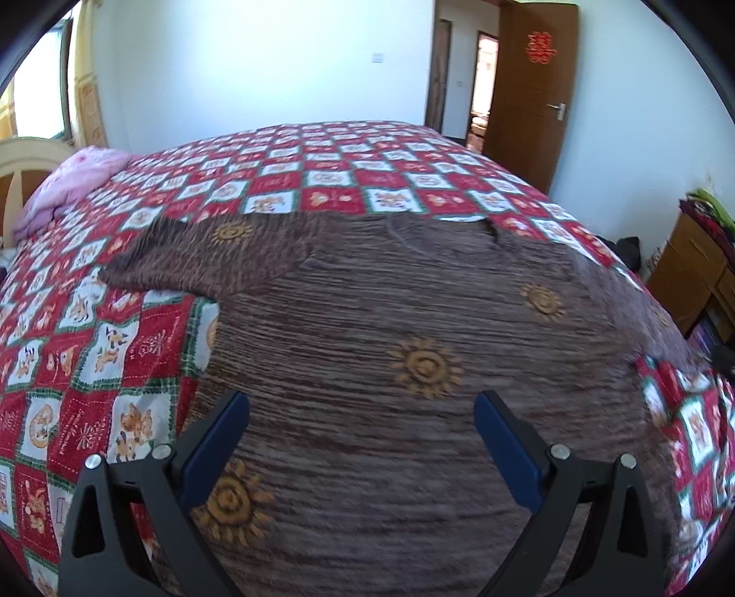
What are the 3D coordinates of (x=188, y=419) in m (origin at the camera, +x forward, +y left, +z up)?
(0.156, 0.116, -0.072)

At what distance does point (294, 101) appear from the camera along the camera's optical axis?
1.58 m

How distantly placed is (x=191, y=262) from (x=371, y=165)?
0.42 meters

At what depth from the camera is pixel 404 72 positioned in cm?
155.2

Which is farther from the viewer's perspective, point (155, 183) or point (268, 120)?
point (268, 120)

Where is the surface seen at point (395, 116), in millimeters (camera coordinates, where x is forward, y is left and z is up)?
(1815, -288, 1552)

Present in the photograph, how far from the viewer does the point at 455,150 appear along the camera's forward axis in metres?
0.71

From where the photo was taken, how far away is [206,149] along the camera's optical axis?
76.4 centimetres

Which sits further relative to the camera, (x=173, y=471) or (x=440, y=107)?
(x=440, y=107)

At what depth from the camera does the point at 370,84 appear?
5.238ft

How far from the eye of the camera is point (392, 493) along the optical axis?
0.14 metres

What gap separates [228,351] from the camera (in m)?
0.20

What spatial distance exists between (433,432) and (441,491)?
4.0 centimetres

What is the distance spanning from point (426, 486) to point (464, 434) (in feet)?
0.14

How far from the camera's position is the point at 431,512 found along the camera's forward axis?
0.418 feet

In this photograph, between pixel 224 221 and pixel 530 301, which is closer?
pixel 530 301

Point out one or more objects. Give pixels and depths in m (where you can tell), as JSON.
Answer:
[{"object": "pink pillow", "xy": [77, 179]}, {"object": "brown knit sweater", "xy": [413, 321], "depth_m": 0.226}]

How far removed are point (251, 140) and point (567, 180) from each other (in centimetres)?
212.8
